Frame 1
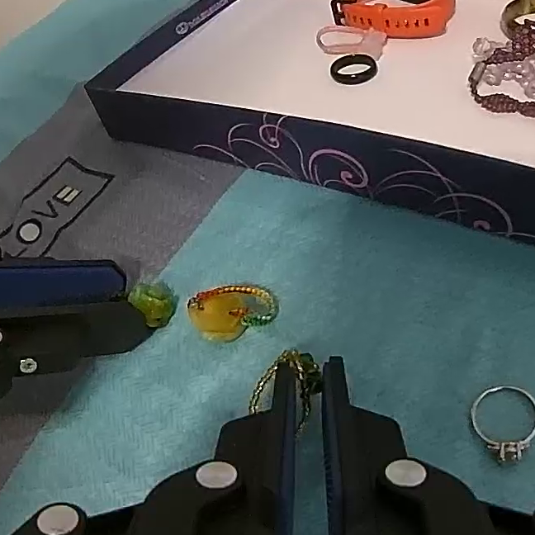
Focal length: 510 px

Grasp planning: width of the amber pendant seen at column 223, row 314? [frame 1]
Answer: 1.6 cm.
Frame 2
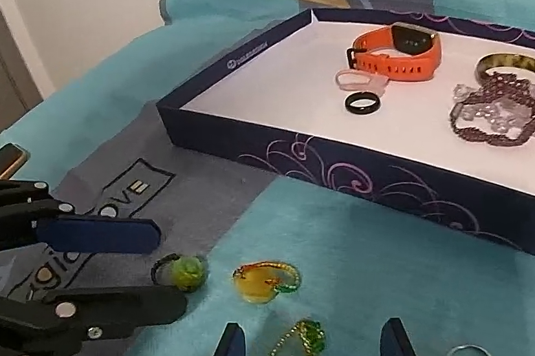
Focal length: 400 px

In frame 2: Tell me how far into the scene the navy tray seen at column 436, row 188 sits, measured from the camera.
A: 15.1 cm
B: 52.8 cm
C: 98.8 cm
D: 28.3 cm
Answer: A: 15.1 cm
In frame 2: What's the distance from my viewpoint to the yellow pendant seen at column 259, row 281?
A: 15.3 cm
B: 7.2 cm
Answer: A: 15.3 cm
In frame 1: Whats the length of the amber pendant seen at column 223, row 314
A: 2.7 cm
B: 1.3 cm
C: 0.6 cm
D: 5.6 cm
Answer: A: 2.7 cm
